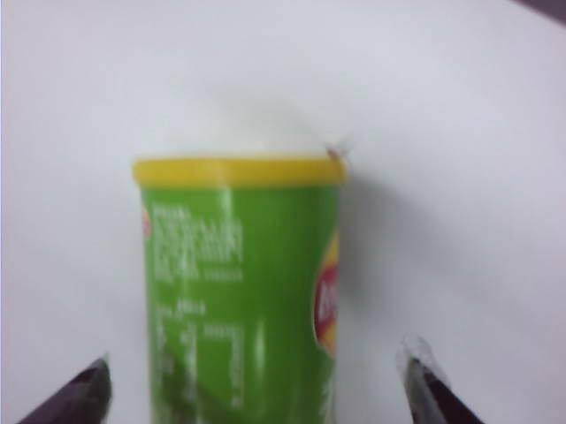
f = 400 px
point <466, 117> z-depth:
0.166 meters
point <110, 213> observed depth:
0.187 meters
camera depth of point <338, 29>:
0.169 meters
point <157, 257> camera range:
0.119 meters
lens-to-point <190, 403> distance:
0.112 meters
